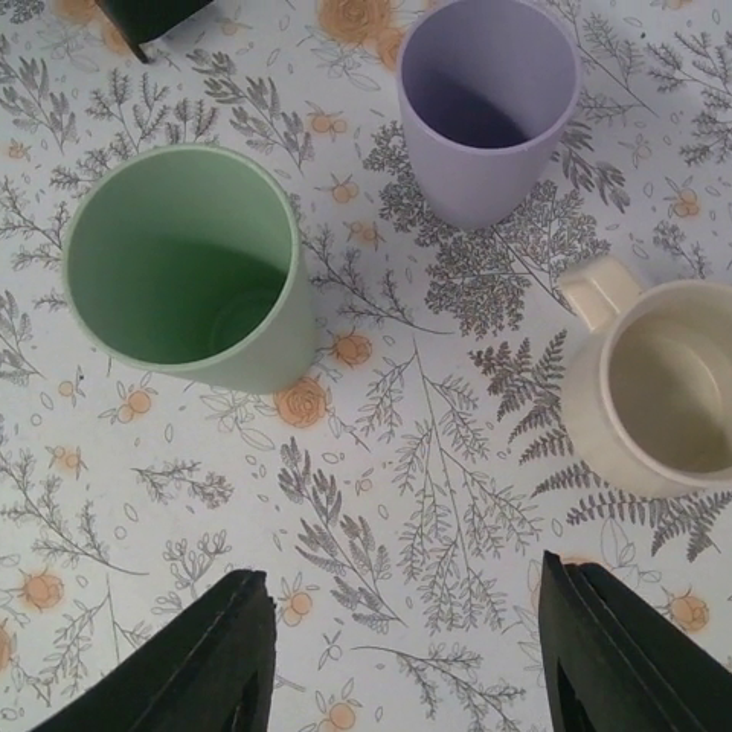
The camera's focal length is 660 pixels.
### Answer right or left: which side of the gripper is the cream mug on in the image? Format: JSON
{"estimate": "right"}

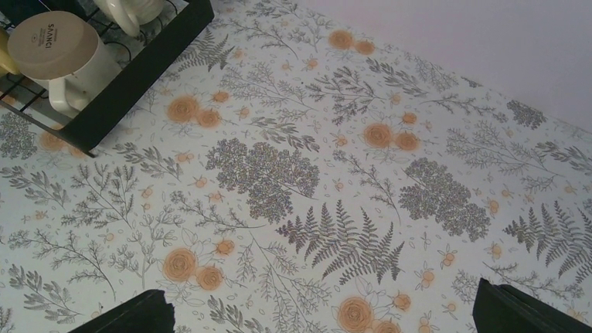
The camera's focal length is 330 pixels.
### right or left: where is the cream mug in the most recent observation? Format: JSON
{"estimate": "left"}

